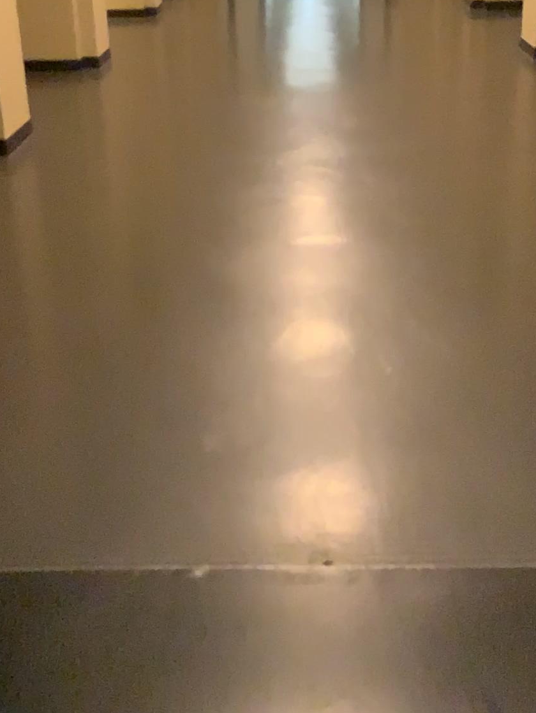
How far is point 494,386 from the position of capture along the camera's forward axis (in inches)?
118

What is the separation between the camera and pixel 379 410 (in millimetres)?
2913

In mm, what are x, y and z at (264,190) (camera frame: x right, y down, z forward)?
(-17, -776, 4746)

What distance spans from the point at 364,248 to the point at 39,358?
1.42 m

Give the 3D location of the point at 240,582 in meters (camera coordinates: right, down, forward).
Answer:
(-0.06, 0.48, 2.24)

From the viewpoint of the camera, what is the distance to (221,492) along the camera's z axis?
2.57 metres

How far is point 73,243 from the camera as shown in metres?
4.22

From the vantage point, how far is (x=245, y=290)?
3733 mm

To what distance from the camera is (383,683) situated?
77.2 inches

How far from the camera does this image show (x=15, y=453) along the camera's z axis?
9.05ft

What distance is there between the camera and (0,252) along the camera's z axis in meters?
4.14

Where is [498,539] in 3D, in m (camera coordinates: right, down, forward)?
(0.52, 0.41, 2.35)

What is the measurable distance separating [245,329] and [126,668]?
159 centimetres

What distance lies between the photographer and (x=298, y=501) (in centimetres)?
252
